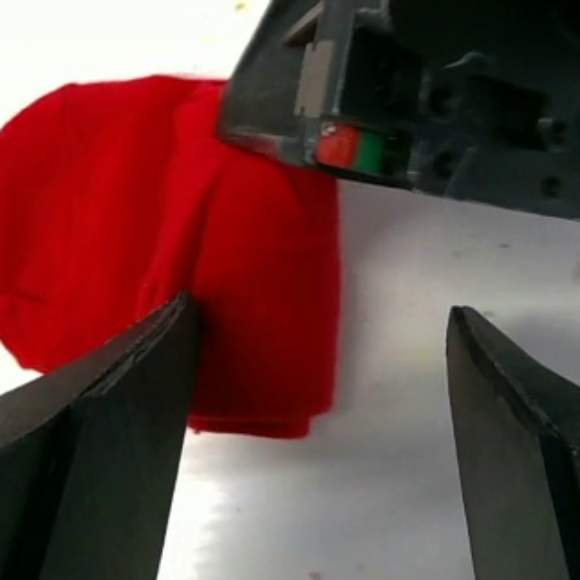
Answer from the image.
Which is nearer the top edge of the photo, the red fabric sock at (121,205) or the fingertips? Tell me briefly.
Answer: The red fabric sock at (121,205) is nearer the top of the photo than the fingertips.
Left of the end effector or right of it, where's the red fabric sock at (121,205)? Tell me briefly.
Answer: Left, I think.
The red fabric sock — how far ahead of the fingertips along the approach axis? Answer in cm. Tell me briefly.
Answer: About 2.4 cm.
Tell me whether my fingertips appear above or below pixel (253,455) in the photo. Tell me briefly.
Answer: The fingertips appear above pixel (253,455) in the photo.
